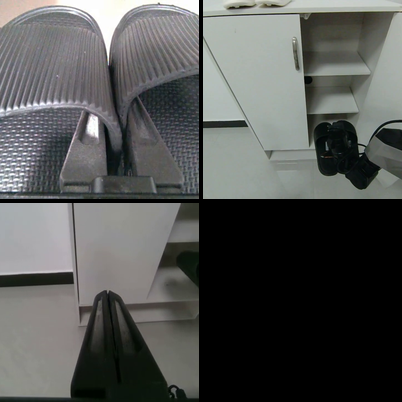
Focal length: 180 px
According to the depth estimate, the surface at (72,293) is 703 mm from the camera.
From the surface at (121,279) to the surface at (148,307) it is 237 mm.
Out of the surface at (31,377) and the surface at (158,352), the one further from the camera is the surface at (158,352).
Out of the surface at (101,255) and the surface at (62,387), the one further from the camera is the surface at (62,387).
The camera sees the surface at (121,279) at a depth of 477 mm.
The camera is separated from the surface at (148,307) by 664 mm.
